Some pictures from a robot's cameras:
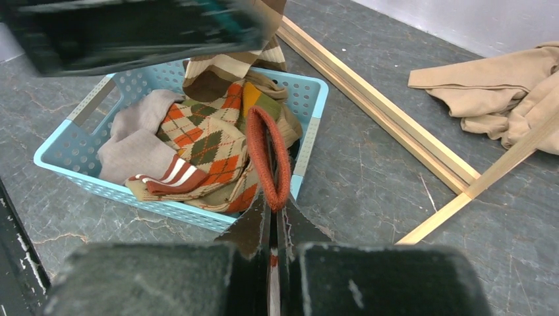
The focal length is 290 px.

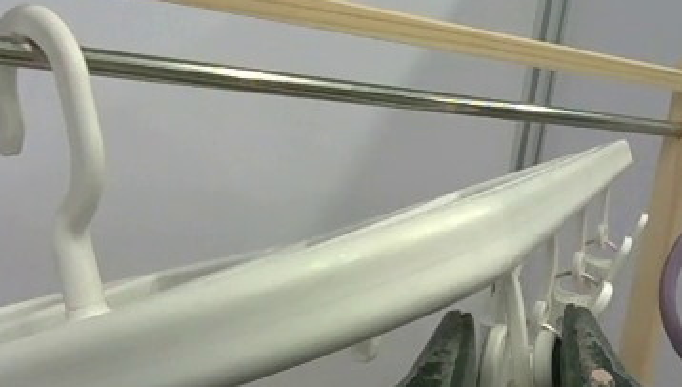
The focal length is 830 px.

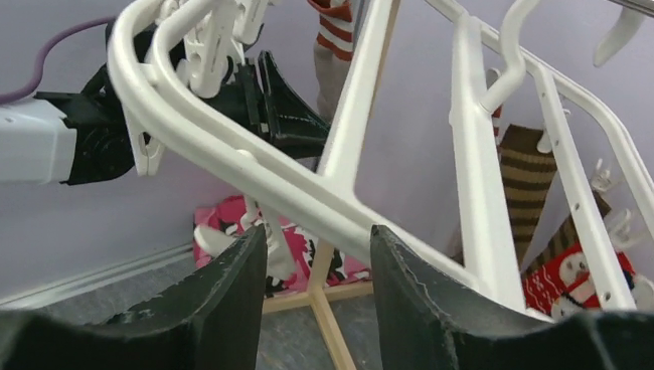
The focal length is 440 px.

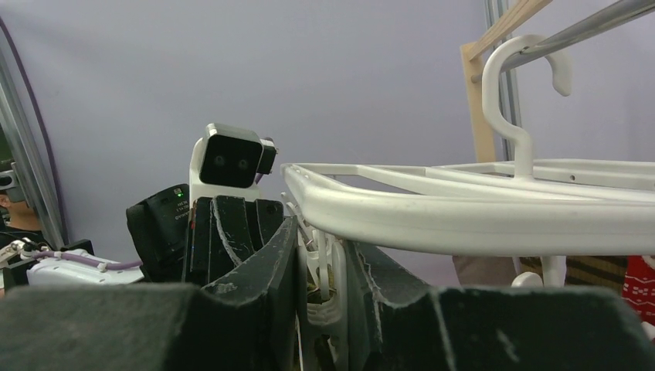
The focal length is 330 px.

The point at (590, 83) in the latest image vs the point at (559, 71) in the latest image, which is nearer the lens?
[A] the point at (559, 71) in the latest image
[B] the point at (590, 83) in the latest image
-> A
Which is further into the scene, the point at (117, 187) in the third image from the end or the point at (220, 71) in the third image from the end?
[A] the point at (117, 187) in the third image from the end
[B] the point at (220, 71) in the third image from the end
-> A
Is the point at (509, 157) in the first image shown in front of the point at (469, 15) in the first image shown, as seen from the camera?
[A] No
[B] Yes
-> B
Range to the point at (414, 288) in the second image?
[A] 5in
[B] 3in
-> A
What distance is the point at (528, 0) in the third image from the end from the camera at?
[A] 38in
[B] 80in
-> A
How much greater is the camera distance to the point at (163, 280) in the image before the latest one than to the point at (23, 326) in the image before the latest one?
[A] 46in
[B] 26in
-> B
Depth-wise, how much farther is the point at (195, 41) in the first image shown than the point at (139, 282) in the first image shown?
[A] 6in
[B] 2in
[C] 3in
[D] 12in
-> C
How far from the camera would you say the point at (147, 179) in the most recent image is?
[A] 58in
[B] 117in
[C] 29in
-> C
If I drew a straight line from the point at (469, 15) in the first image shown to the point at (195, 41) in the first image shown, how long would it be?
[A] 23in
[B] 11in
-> A
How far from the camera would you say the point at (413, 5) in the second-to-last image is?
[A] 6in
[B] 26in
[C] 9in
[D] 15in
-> B
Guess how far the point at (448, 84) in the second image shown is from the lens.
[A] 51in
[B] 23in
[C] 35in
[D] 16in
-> C
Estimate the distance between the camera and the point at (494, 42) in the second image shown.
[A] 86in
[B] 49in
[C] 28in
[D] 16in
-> D
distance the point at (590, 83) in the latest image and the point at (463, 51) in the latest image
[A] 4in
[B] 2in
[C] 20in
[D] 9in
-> D
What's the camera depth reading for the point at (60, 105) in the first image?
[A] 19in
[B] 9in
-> A
